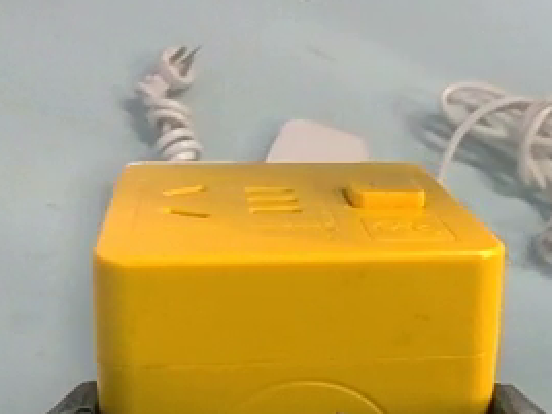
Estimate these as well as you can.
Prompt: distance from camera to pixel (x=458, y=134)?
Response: Approximately 62.7 centimetres.

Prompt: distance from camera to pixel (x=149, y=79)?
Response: Approximately 67.7 centimetres.

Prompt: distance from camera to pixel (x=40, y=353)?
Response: Approximately 55.5 centimetres.

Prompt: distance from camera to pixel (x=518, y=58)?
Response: Approximately 71.6 centimetres.

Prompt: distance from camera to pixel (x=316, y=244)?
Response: Approximately 12.6 centimetres.

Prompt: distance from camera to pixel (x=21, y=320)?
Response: Approximately 56.7 centimetres.

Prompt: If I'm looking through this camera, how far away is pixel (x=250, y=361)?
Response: 12.3 centimetres, roughly.

